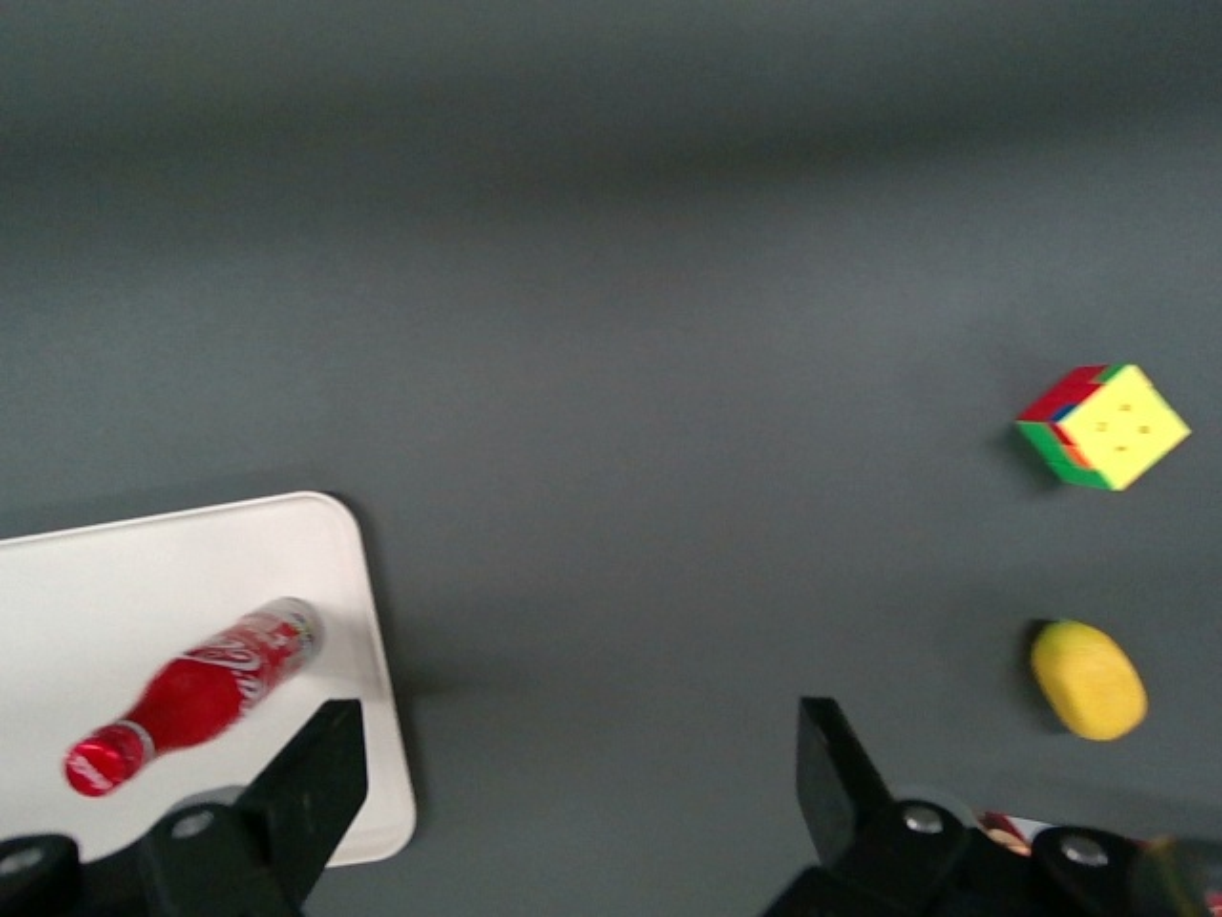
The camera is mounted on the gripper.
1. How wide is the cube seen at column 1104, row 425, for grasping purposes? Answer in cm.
7.8 cm.
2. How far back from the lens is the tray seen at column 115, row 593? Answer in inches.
20.0 in.
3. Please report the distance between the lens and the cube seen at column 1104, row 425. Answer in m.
0.442 m.
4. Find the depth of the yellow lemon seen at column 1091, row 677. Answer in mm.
464 mm.
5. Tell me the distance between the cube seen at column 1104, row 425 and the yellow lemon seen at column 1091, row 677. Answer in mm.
161 mm.
